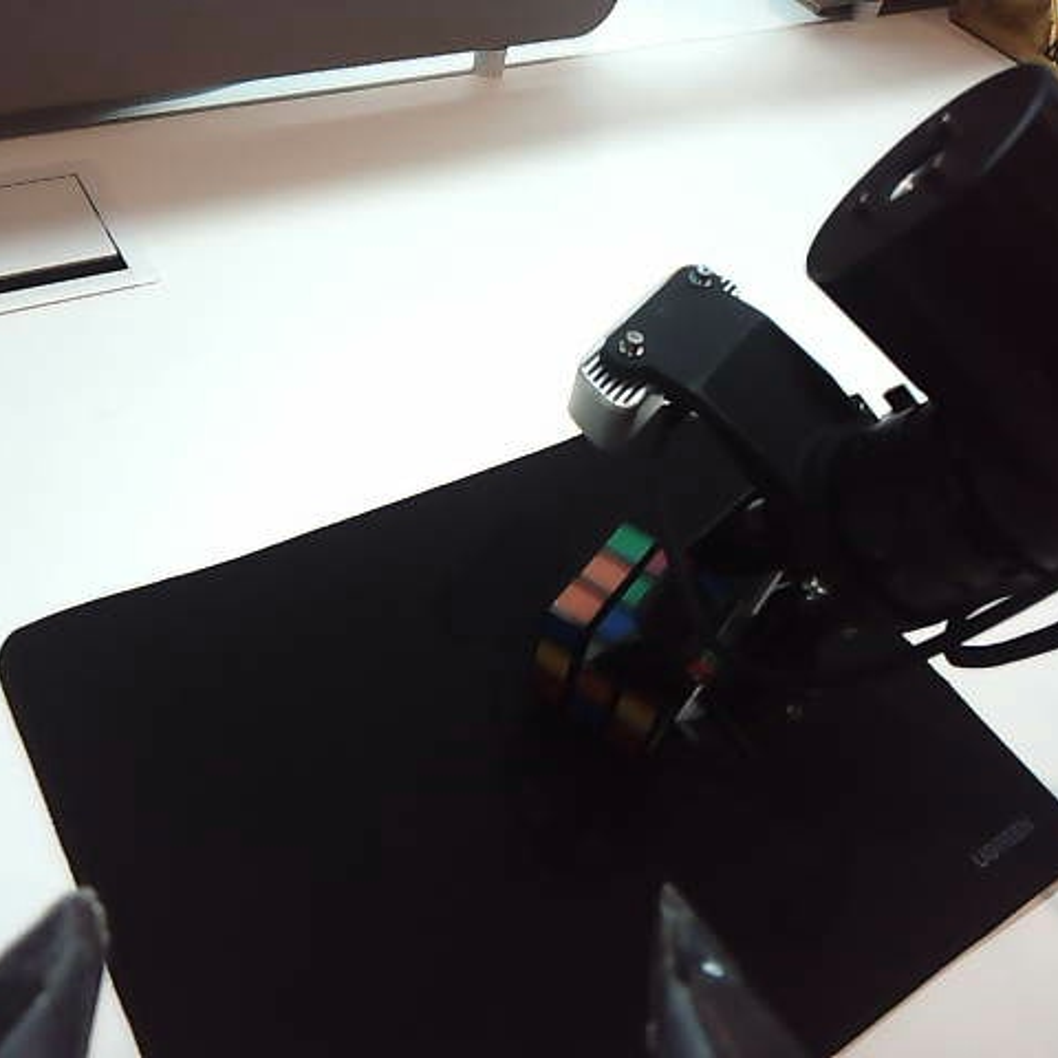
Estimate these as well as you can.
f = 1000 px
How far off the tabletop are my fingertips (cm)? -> 27.0
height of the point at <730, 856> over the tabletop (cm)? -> 0.0
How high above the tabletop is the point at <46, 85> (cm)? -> 3.7
